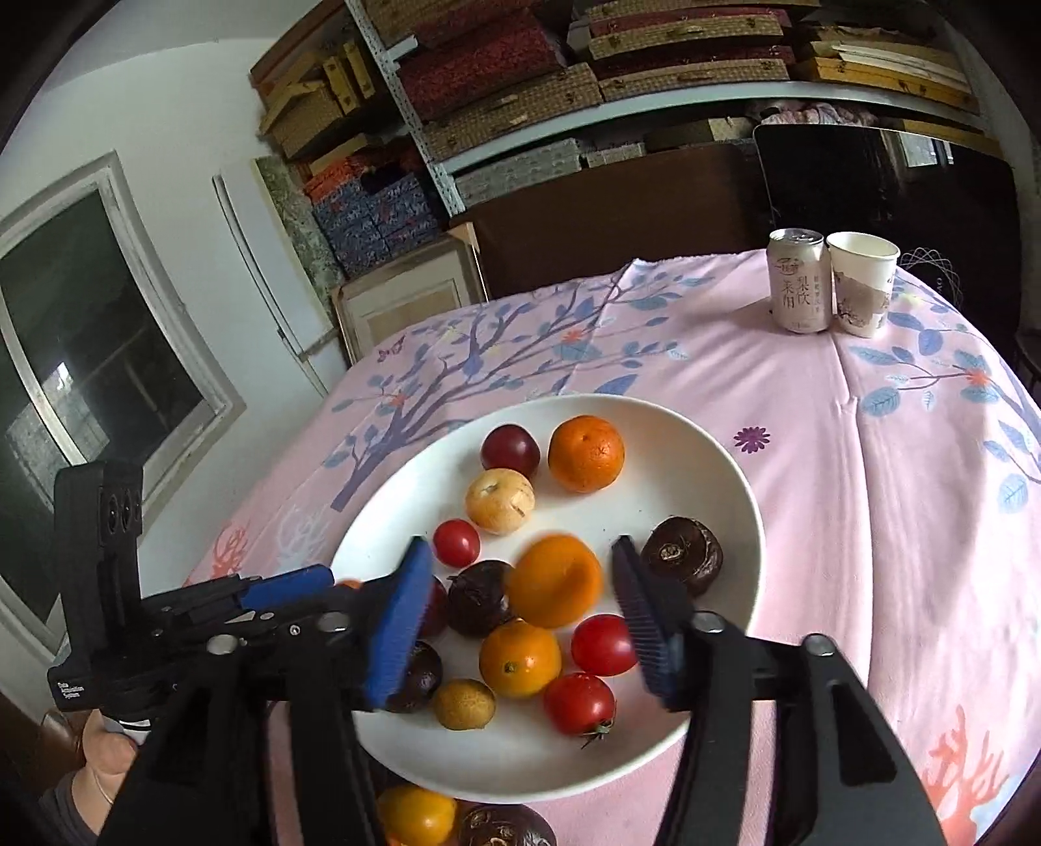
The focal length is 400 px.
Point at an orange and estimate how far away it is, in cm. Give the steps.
Position in the image: (587, 450)
Edge pixels: (550, 471), (620, 436)
Apparent size = sqrt((620 - 550)^2 + (471 - 436)^2) = 78 px
Actual size: about 4.7 cm
Depth = focal length * actual size / apparent size = 400 * 4.7 / 78 = 24.1 cm
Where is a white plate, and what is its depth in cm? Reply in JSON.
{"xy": [677, 471], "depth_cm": 22.2}
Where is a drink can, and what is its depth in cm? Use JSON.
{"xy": [797, 254], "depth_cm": 25.8}
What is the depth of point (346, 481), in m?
0.385
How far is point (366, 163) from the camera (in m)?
1.204
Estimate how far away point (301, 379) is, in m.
1.348
